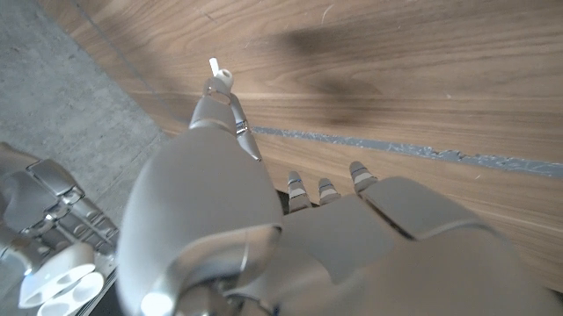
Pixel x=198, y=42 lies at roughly 309 millimetres from the camera.
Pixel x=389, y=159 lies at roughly 285 millimetres from the camera.
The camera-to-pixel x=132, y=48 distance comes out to 430 millimetres.
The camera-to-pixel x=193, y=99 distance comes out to 461 millimetres.
